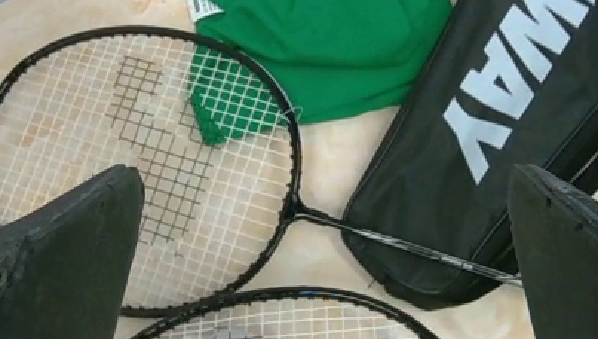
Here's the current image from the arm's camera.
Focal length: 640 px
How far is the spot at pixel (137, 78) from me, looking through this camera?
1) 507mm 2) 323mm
1

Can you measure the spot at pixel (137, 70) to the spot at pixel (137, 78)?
7mm.

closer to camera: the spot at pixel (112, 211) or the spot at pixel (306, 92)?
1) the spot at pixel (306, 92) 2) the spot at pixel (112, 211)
2

